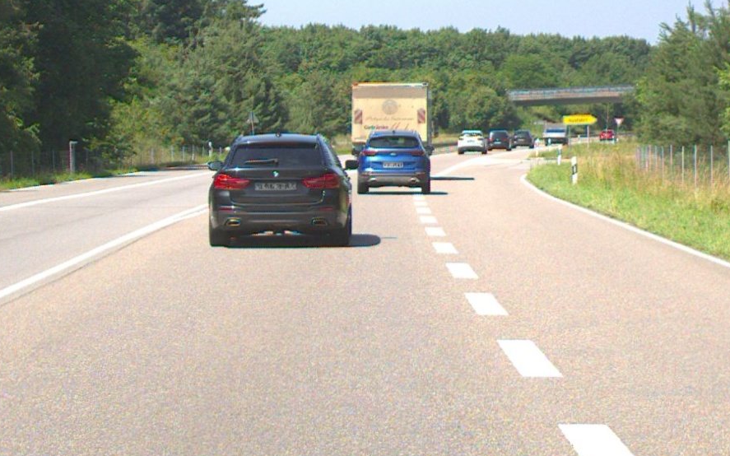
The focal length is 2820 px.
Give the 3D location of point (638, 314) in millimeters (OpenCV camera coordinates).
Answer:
(2241, 699, 23189)

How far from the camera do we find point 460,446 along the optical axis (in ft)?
43.7

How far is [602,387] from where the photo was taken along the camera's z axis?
54.3 ft

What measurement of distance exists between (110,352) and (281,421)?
456 cm

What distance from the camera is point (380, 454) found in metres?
12.9

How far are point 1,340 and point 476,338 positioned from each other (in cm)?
333

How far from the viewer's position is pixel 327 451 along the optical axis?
514 inches

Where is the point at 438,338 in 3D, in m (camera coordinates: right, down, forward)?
(0.52, 0.78, 19.96)

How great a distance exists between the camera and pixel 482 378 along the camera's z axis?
56.0 ft

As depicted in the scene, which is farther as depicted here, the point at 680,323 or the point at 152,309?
the point at 152,309

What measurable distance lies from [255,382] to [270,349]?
2400mm

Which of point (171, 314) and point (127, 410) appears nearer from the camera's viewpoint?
point (127, 410)

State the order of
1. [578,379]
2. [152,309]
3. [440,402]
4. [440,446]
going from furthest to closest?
1. [152,309]
2. [578,379]
3. [440,402]
4. [440,446]

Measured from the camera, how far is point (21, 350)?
1879cm

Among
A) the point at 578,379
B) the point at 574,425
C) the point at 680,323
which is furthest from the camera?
the point at 680,323

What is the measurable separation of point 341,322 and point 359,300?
9.29 feet

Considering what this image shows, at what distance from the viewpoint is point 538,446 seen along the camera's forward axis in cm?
1344

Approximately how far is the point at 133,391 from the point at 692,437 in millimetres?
3734

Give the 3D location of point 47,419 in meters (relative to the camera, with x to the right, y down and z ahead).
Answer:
(-1.63, 0.98, 14.51)

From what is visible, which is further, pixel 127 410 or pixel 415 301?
pixel 415 301

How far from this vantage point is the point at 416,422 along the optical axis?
14308mm

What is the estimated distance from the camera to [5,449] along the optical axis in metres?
13.1

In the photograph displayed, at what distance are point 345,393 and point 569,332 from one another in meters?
5.08
